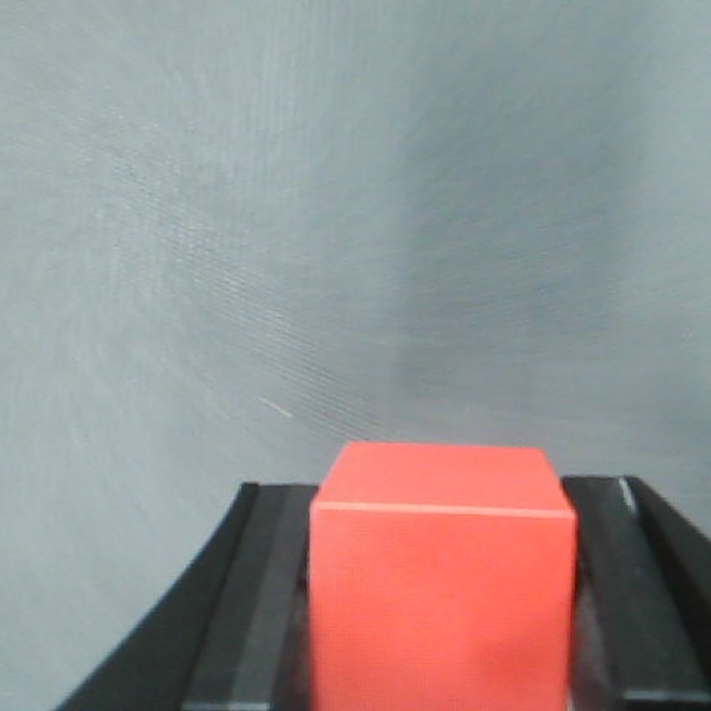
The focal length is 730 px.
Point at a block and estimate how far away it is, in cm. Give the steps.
Location: (442, 579)
Endpoints: (308, 576), (575, 576)
Span in the image = 575 - 308 = 267 px
Real span ≈ 3.5 cm
Depth = focal length · real span / span in the image = 730 · 3.5 / 267 = 9.6 cm
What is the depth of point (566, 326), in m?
0.191
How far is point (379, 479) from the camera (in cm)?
10.5
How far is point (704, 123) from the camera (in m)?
0.192
